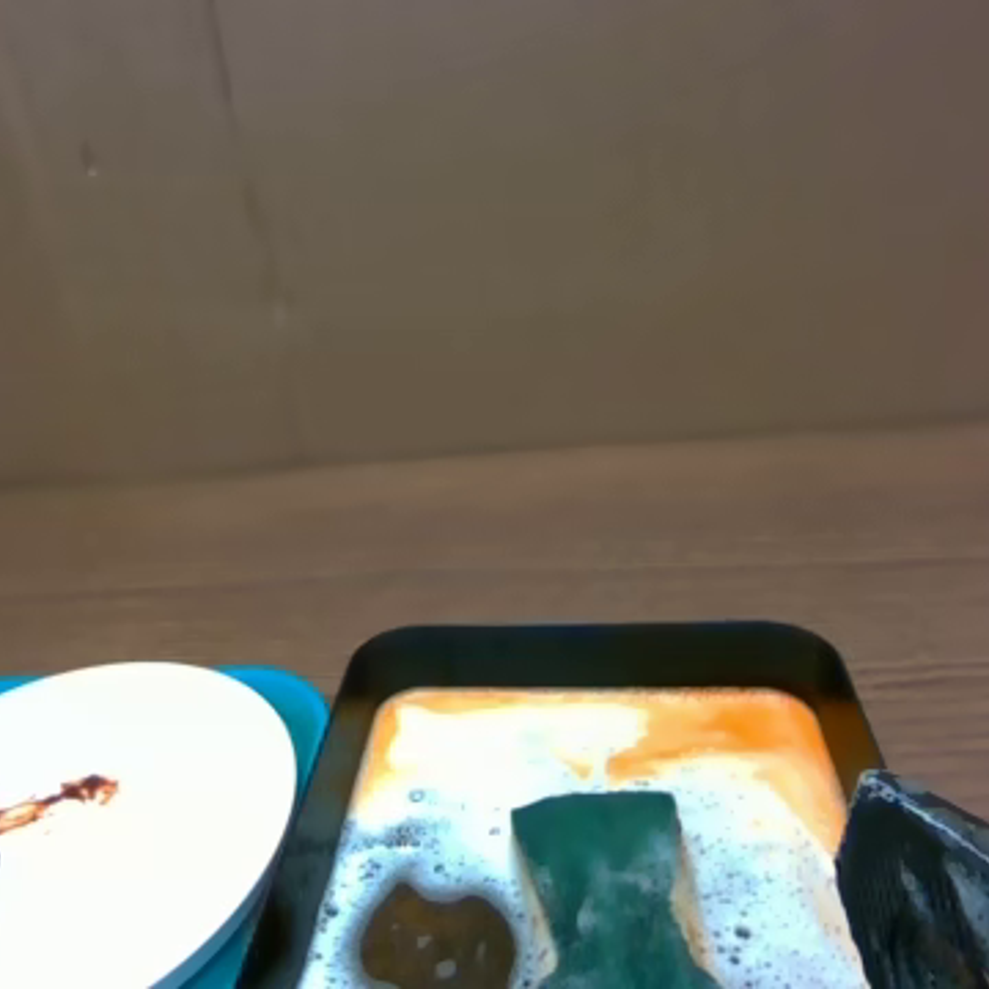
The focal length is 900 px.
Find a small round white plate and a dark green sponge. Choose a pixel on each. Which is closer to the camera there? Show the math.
Small round white plate: pixel (133, 869), depth ≈ 32.6 cm
Dark green sponge: pixel (597, 839), depth ≈ 27.6 cm
Depths: 27.6 < 32.6
Answer: dark green sponge
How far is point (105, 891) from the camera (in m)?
0.318
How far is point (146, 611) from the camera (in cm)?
50.6
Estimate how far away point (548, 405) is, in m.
0.618
